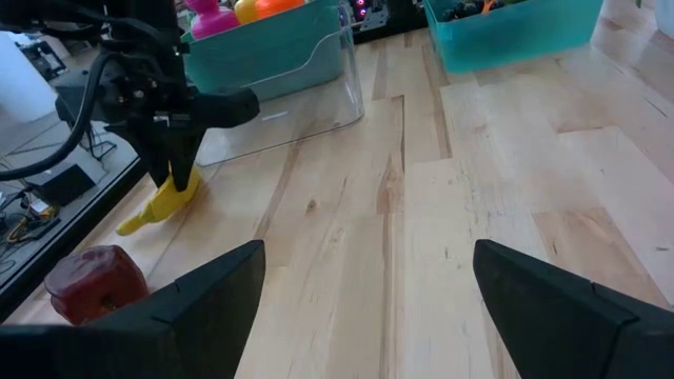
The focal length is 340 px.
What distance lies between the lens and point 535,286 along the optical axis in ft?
0.257

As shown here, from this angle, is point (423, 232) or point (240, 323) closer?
point (240, 323)

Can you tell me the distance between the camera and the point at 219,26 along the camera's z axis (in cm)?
49.8

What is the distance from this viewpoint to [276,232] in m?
0.296

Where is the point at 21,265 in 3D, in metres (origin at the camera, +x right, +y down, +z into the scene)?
(-0.317, 0.073, 0.337)

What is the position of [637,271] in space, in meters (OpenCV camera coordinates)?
(0.163, 0.043, 0.184)

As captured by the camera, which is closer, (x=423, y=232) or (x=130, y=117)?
(x=423, y=232)

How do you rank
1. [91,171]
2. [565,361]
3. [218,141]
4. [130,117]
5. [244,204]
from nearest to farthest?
[565,361]
[130,117]
[244,204]
[218,141]
[91,171]

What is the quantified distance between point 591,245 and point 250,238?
250mm

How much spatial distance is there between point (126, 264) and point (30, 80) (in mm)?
6442

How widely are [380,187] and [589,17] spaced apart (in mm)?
318

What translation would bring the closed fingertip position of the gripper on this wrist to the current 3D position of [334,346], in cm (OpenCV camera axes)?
(-1.3, 7.2, 9.0)

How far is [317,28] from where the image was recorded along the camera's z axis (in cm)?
49.5

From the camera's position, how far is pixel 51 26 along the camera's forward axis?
0.258m

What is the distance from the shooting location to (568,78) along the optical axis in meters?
0.357

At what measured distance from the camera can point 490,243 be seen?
0.102 meters

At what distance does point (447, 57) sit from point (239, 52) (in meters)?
0.296

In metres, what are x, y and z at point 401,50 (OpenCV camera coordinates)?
(0.105, -0.242, 0.576)

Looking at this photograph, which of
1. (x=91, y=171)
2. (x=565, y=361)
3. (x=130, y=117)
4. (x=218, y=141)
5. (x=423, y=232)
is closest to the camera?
(x=565, y=361)

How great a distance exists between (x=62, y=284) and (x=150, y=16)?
0.736 ft

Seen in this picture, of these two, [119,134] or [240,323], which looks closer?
[240,323]

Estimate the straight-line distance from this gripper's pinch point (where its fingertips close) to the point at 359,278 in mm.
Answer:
130

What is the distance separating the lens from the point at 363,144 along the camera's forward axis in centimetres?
36.9

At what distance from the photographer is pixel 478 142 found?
31.5 centimetres

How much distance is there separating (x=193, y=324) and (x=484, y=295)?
0.080 meters

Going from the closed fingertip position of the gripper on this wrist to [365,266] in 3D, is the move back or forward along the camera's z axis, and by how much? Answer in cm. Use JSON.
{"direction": "forward", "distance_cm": 13.0}

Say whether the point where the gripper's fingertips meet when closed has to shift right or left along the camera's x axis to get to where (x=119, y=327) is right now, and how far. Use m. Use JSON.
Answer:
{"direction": "left", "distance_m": 0.046}
